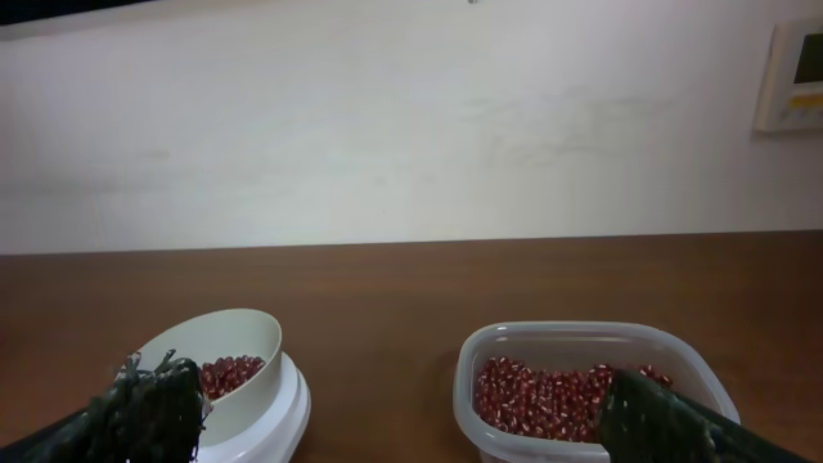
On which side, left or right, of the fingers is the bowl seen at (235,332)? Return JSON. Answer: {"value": "left"}
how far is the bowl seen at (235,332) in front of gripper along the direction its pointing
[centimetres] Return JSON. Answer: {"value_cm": 22.6}
